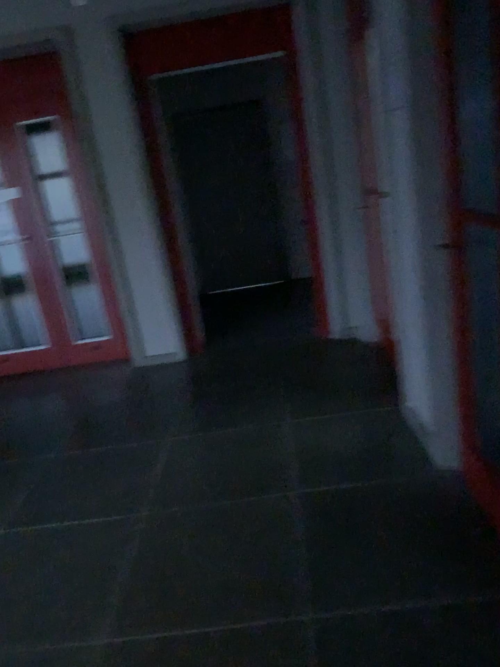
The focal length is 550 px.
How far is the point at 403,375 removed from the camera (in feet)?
9.75

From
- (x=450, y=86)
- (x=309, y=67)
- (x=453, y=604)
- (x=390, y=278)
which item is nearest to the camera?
(x=453, y=604)

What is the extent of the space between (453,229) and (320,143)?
225 centimetres

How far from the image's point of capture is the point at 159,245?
4191 millimetres

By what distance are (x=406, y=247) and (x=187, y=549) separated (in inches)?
63.5

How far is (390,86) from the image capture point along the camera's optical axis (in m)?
2.35

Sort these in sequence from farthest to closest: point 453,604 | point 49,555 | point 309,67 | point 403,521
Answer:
point 309,67 → point 49,555 → point 403,521 → point 453,604

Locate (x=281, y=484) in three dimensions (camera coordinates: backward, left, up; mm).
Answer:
(-2477, -145, -707)

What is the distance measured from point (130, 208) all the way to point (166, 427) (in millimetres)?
1723

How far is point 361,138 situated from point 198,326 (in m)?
1.95

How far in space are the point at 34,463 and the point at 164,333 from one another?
1.56 m

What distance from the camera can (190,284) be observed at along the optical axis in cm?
452

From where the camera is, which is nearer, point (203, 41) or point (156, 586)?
point (156, 586)

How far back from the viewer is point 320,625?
1696 mm

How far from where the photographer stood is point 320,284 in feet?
14.1

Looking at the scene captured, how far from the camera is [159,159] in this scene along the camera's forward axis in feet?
13.4

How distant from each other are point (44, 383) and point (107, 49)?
8.19 feet

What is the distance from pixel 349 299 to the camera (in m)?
4.19

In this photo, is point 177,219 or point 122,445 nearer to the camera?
point 122,445

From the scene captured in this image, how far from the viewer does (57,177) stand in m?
4.32

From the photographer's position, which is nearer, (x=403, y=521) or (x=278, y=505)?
(x=403, y=521)

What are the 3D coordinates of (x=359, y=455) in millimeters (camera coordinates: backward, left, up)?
(-2598, -518, -607)

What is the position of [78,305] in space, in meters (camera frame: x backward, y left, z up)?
(-4.61, 1.42, 0.18)
